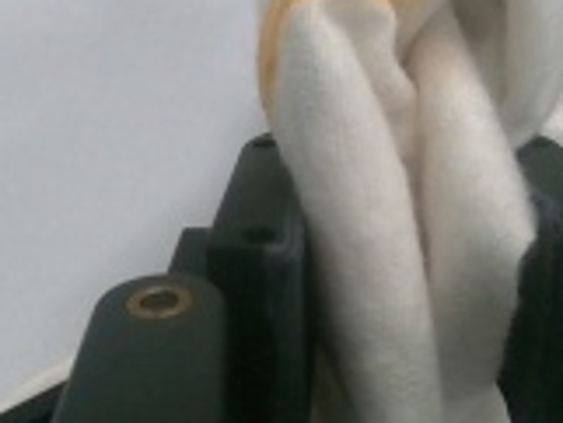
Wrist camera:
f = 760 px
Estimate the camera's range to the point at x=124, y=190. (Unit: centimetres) 15.9
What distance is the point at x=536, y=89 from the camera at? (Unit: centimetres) 10.1
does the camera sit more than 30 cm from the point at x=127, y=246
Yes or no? No
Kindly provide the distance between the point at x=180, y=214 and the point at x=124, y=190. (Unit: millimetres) 12
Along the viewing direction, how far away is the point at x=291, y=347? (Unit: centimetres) 8.5
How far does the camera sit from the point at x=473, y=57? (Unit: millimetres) 102
